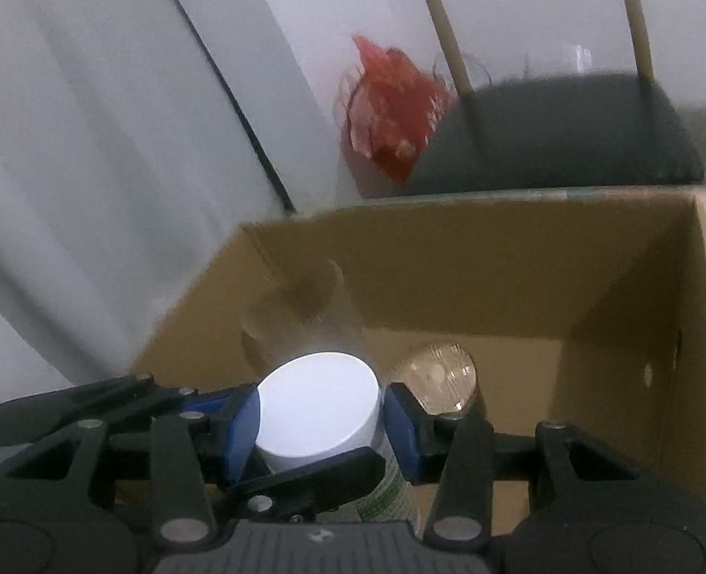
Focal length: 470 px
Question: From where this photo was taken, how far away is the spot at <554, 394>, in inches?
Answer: The camera is 9.7 inches from the spot at <554, 394>.

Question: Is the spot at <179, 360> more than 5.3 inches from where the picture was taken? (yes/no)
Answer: yes

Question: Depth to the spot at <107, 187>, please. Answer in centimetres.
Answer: About 101.9 centimetres from the camera.

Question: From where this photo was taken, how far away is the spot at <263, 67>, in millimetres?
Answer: Looks like 1099 millimetres.

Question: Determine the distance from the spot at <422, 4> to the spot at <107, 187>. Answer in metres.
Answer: Around 1.104 metres.

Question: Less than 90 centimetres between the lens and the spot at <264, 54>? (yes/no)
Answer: no

